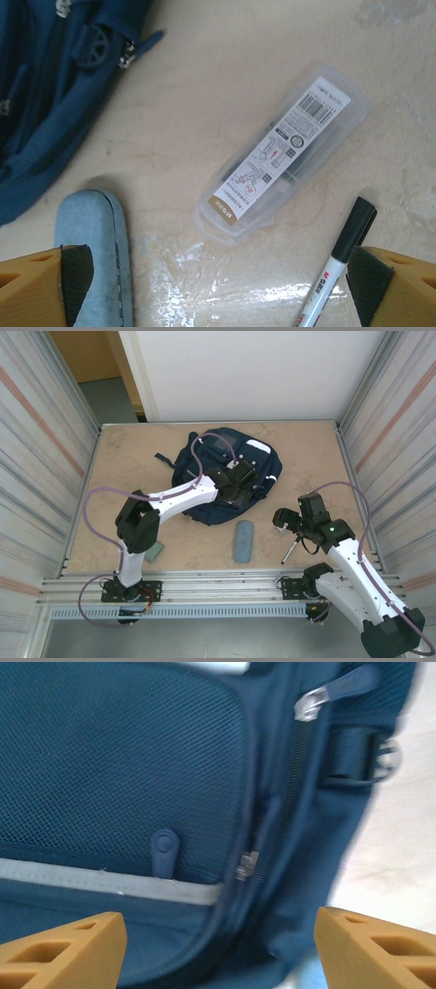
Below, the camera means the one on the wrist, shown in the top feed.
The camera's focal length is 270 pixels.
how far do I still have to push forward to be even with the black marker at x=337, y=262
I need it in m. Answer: Roughly 0.058 m ahead of the tips.
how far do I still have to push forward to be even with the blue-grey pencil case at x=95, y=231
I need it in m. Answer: Roughly 0.092 m ahead of the tips.
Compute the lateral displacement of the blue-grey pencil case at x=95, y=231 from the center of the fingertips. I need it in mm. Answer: 97 mm to the left, approximately.
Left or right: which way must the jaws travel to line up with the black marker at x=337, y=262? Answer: Going by the photo, right.
